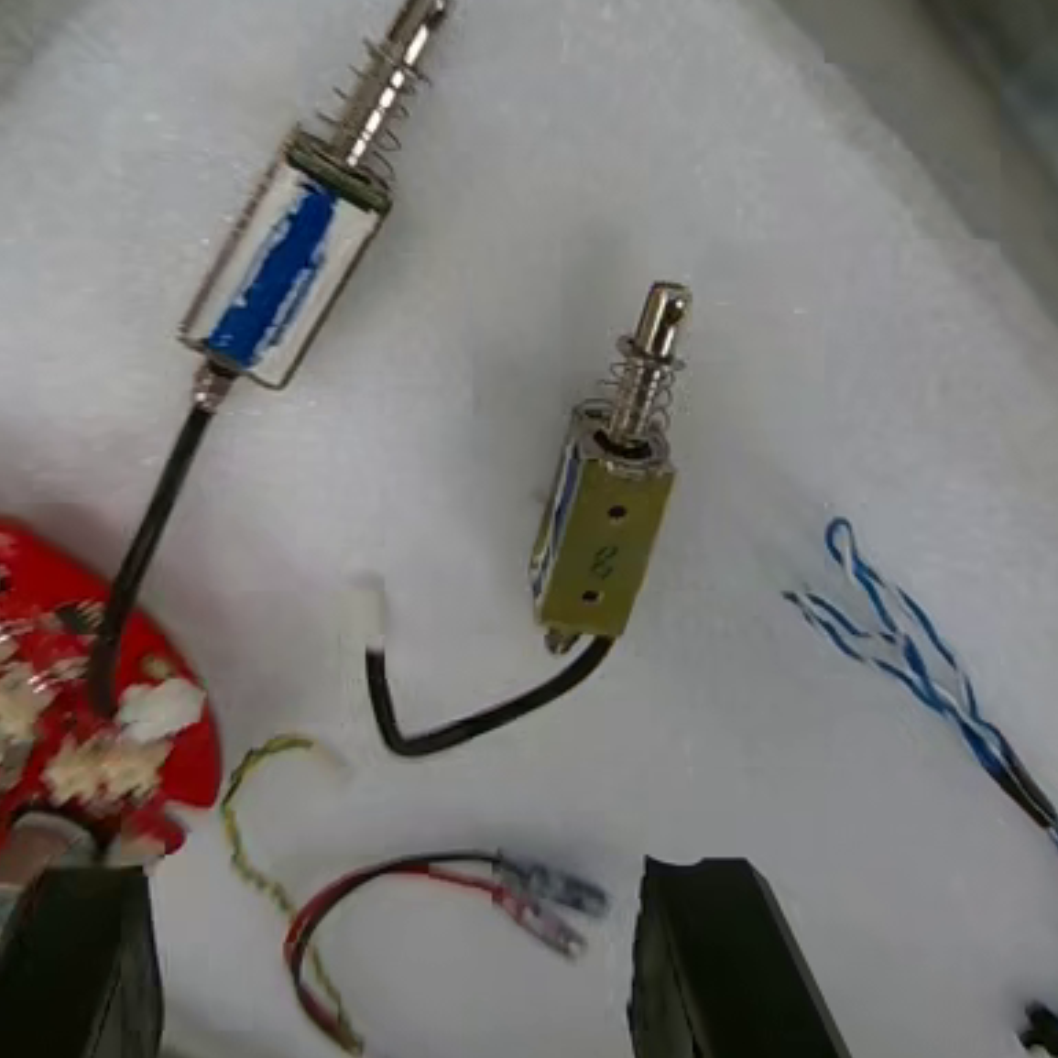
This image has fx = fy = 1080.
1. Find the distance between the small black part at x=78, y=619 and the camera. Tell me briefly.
Close to 0.163 metres.
